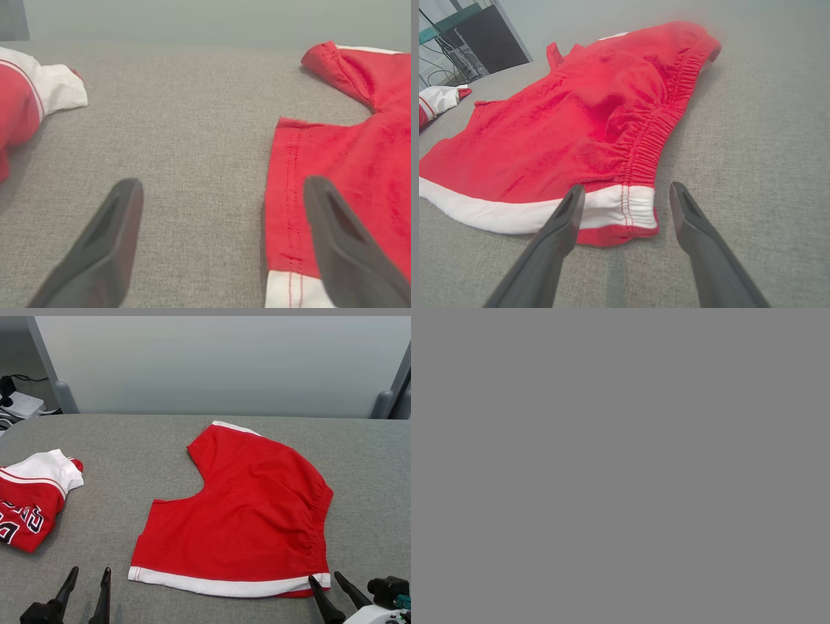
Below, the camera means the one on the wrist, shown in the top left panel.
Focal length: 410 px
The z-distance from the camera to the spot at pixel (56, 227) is 0.230m.
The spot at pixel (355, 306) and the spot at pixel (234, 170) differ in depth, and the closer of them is the spot at pixel (355, 306).
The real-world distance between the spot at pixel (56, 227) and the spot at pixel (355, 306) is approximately 0.191m.
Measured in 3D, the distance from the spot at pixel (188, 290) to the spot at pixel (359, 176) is 0.124m.
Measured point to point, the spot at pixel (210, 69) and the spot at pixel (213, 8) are 0.359m apart.
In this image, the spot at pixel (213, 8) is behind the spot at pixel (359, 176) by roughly 0.468m.
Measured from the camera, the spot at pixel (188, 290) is 0.202m away.
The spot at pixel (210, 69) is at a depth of 0.402m.
